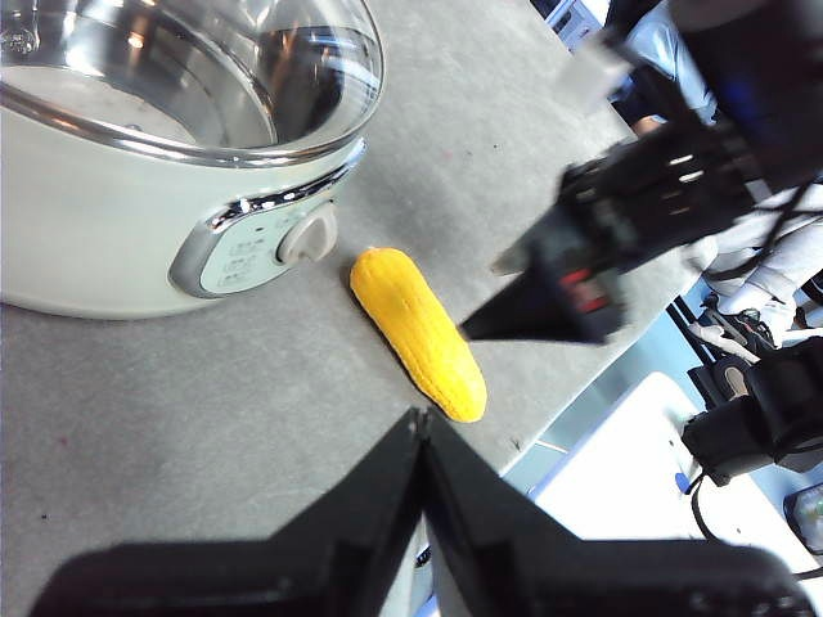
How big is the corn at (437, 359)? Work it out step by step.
True size ~ 13.7 cm
Edge pixels: (365, 251), (477, 419)
Apparent size = sqrt((477 - 365)**2 + (419 - 251)**2) = 202 px
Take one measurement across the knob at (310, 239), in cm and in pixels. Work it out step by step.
True size ~ 3.6 cm
Edge pixels: (284, 263), (335, 218)
Apparent size = sqrt((335 - 284)**2 + (263 - 218)**2) = 68 px
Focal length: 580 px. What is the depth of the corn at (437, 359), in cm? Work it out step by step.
Depth = focal length * true size / apparent size = 580 * 13.7 / 202 = 39.3 cm
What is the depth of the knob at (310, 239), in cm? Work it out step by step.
Depth = focal length * true size / apparent size = 580 * 3.6 / 68 = 30.7 cm
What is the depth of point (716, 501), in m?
0.531
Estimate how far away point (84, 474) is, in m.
0.260
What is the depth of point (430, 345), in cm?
37.9
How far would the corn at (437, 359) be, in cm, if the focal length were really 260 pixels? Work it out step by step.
Depth = focal length * true size / apparent size = 260 * 13.7 / 202 = 17.6 cm
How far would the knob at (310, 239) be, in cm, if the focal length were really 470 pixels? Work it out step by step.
Depth = focal length * true size / apparent size = 470 * 3.6 / 68 = 24.9 cm
